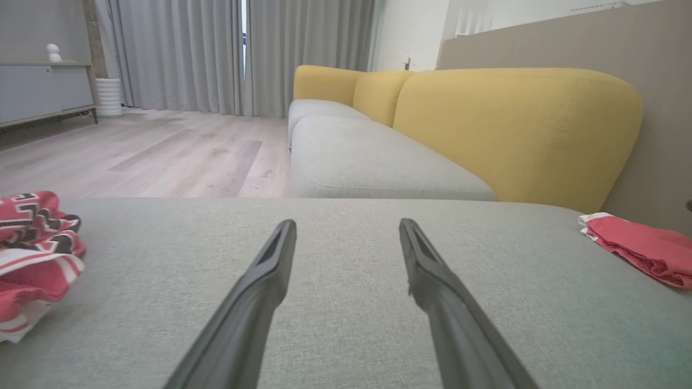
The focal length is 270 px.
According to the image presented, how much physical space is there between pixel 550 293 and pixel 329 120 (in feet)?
3.998

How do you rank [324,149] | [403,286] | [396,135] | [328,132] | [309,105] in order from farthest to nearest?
[309,105] → [396,135] → [328,132] → [324,149] → [403,286]

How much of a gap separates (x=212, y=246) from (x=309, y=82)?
2645mm

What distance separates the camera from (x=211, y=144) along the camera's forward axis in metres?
2.016

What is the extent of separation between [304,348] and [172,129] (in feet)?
8.955

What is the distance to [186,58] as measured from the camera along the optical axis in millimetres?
3038

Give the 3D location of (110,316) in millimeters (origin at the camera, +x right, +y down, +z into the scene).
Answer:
(-184, 86, 197)

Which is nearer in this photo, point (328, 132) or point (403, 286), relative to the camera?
point (403, 286)

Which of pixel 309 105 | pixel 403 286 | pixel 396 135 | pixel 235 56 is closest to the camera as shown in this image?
pixel 403 286

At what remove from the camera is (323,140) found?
93.0 centimetres

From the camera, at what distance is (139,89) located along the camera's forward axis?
3060 mm

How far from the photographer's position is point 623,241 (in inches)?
14.89

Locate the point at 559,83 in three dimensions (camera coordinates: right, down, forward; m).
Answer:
(0.538, -0.311, 0.644)

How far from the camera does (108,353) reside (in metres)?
0.173

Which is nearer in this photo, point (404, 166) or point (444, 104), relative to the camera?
point (404, 166)

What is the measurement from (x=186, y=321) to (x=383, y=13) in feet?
11.349

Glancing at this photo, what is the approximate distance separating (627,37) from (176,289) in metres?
1.232

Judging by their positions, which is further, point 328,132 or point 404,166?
point 328,132

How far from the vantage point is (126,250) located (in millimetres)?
268

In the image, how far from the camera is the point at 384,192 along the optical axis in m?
0.644

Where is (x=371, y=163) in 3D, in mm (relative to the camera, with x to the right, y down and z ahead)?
(69, -116, 720)

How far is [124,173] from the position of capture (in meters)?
1.346

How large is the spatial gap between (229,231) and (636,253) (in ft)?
1.815
